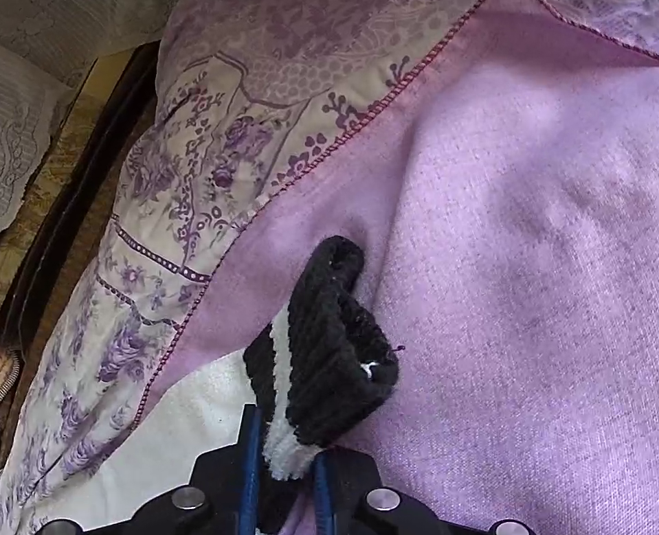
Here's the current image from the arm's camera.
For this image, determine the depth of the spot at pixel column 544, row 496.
Somewhere near 6.6 cm.
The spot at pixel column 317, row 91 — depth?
The depth is 18.3 cm.
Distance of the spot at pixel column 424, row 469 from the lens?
The camera is 8.4 cm from the spot at pixel column 424, row 469.
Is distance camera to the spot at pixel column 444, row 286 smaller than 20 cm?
Yes.
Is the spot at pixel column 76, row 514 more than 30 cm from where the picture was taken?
No.
